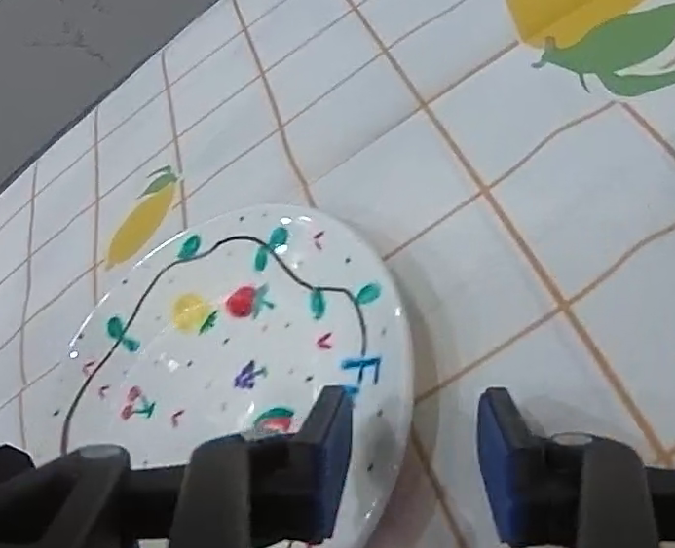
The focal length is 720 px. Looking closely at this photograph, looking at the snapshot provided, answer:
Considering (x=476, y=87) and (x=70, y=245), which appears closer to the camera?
(x=476, y=87)

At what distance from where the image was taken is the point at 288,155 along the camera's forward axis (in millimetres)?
270

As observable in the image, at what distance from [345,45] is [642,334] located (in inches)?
7.18

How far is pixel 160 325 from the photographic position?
0.251m

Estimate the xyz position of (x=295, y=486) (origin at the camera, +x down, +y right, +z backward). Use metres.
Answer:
(0.029, -0.006, -0.099)

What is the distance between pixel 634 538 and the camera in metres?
0.069

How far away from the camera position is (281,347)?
0.708ft

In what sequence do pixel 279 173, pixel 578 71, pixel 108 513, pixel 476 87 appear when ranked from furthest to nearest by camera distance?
1. pixel 279 173
2. pixel 476 87
3. pixel 578 71
4. pixel 108 513

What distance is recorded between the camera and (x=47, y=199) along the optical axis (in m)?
0.370

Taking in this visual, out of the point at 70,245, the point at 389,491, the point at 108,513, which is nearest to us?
the point at 108,513

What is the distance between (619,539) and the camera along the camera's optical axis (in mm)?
69

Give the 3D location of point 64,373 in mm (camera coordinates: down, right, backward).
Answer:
(38, -103, -261)

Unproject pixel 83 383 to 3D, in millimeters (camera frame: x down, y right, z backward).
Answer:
(40, -93, -253)

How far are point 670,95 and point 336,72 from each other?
0.137m

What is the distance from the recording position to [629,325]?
0.544ft

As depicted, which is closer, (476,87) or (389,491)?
(389,491)

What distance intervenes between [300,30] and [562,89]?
5.75 inches

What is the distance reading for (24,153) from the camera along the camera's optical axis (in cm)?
144.9

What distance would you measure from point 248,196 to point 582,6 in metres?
0.138

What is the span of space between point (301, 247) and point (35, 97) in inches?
53.05

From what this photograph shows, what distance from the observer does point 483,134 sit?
0.224 meters

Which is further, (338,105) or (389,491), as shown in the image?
(338,105)

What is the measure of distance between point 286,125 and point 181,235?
0.061 metres
